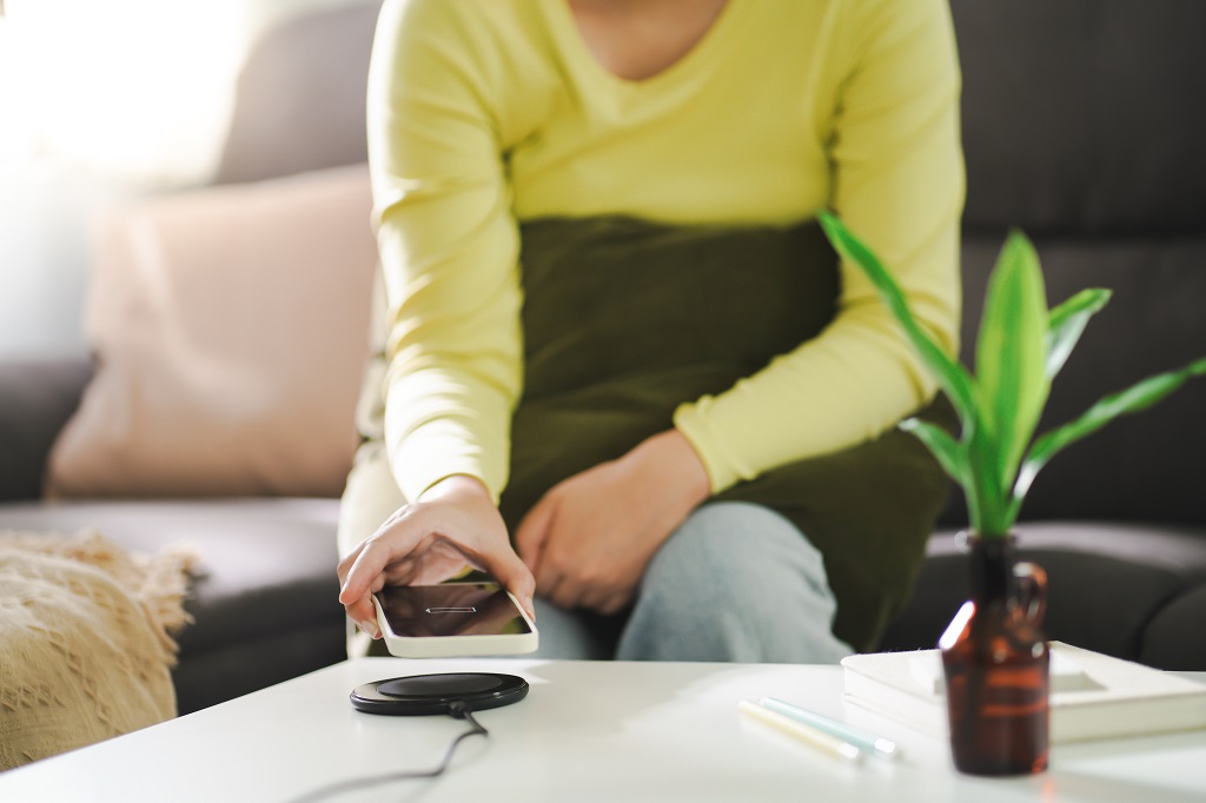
[request] For this image, determine the depth of the light blue pen near (835, 729). [m]
[reply] 0.95 m.
[request] What is the distance between the camera and the smartphone near (454, 621)? [m]
[reply] 1.11 m.
[request] Estimate how far from the lens point (720, 518) is. [m]
[reply] 1.34 m.
[request] How far is point (835, 310) from me, looking through this camera? [m]
[reply] 1.56 m.
[request] Depth to point (759, 270), please. [m]
[reply] 1.52 m.
[request] Along the viewing direction, how far away is point (852, 513)? [m]
[reply] 1.38 m.
[request] Judging from the image, how far is the light blue pen near (835, 729) from point (759, 270)? [m]
[reply] 0.63 m.
[request] I'm wondering how far point (720, 518) is from the smartphone near (454, 621). [m]
[reply] 0.29 m.
